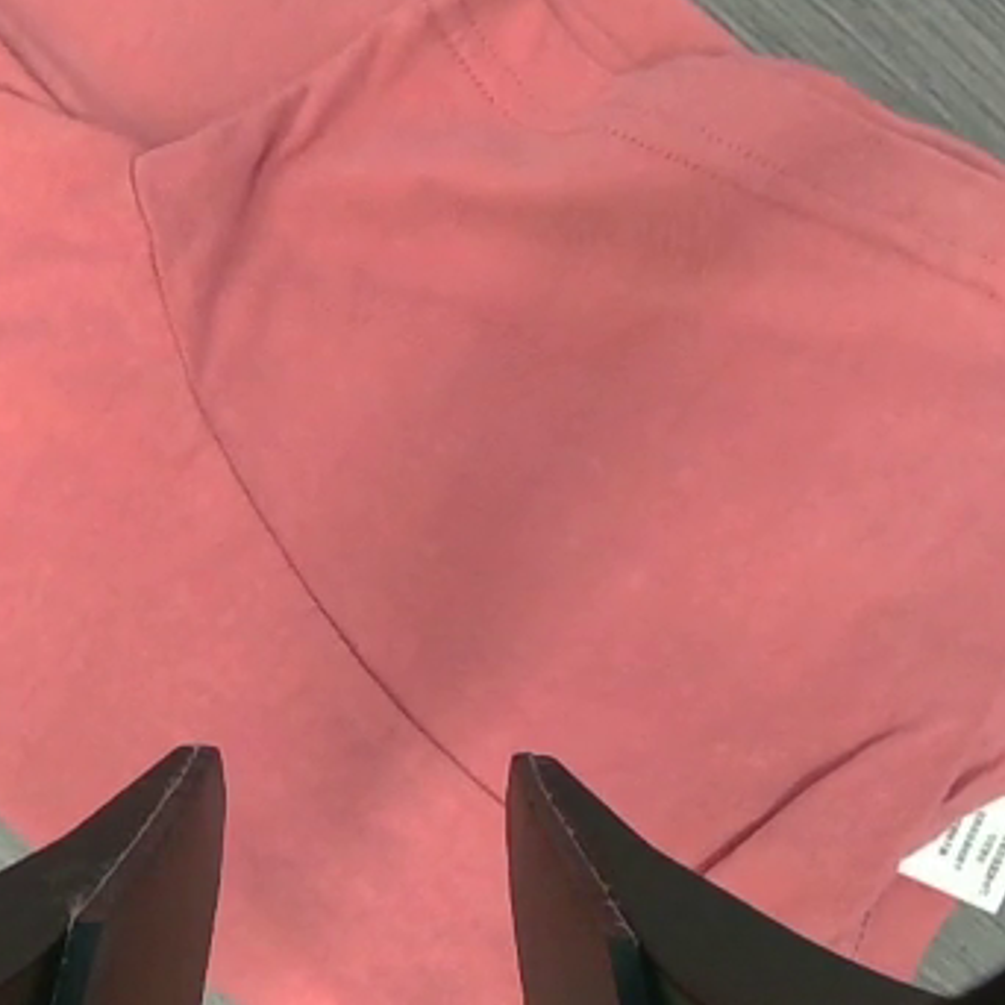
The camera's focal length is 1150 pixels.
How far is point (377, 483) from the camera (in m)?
0.250
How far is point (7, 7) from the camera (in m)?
0.238
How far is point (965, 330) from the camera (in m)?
0.253
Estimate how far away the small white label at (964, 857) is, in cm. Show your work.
Real size ≈ 2.2 cm
Opposite edges: (949, 892), (989, 804)
Size in pixels = √((989 − 949)² + (892 − 804)²) = 97 px
Depth = focal length × real size ÷ size in pixels = 1150 × 2.2 ÷ 97 = 26.1 cm
